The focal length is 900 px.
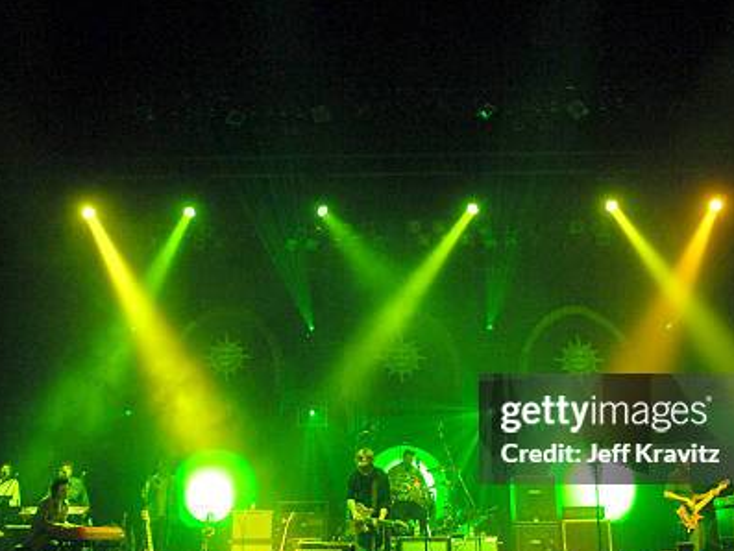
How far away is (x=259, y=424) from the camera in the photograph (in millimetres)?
13650

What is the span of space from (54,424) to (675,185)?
365 inches

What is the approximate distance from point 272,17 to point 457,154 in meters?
2.93

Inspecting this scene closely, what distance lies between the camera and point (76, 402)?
520 inches

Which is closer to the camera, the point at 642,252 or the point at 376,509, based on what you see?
the point at 376,509

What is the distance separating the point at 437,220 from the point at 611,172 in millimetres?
2688

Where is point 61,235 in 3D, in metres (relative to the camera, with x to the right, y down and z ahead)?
(-4.40, -0.57, 13.10)

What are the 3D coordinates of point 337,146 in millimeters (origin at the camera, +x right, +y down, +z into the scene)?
(-372, -1618, 11437)

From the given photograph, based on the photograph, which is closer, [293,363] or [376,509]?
[376,509]

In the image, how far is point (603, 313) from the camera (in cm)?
1376

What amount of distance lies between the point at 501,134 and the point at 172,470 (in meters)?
6.87

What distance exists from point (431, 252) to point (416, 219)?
0.72 metres

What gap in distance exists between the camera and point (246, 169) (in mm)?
11858

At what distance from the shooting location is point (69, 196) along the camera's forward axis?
40.6 feet

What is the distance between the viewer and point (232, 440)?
13592 millimetres

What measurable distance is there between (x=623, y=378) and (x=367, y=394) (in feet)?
12.5

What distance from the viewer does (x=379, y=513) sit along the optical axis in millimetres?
9943

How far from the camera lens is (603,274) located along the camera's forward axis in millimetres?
13881

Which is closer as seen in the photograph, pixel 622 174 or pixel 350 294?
pixel 622 174

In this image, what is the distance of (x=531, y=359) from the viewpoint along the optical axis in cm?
1374

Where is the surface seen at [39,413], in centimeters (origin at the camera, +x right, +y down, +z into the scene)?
(-468, 197, 1291)
